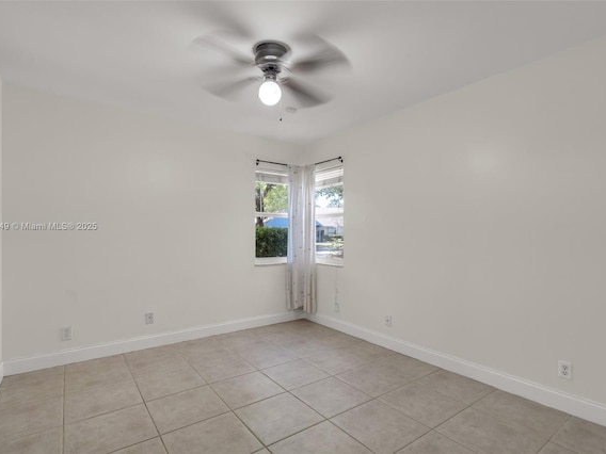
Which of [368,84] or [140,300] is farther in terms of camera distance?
[140,300]

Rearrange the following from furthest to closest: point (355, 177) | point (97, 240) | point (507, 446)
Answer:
point (355, 177) → point (97, 240) → point (507, 446)

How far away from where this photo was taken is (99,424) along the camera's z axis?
2154 millimetres

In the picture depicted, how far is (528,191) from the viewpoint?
8.24 feet

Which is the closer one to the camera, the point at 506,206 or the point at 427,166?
the point at 506,206

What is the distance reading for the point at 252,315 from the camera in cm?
437

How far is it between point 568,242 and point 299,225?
2990 millimetres

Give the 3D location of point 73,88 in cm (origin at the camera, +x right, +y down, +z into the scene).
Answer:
(-207, -124, 295)

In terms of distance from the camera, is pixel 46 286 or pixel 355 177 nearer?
pixel 46 286

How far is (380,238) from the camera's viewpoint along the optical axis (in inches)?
145

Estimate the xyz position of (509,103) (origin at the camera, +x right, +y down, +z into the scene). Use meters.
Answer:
(1.64, -0.98, 2.62)

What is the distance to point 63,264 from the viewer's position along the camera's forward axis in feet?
10.2

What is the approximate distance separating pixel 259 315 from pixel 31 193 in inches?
111

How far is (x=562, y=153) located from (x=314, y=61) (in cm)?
187

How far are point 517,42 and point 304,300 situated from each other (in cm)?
360

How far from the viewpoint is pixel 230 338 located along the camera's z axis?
390 cm

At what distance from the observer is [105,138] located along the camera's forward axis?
3.33 m

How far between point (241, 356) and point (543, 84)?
11.4 ft

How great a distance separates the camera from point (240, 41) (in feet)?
6.99

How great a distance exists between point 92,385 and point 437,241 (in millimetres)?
3253

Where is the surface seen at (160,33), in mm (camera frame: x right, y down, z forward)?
(-912, -1239, 2104)

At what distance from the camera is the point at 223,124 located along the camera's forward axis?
3.90 metres

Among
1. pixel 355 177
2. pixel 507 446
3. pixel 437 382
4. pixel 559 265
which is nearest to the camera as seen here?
pixel 507 446
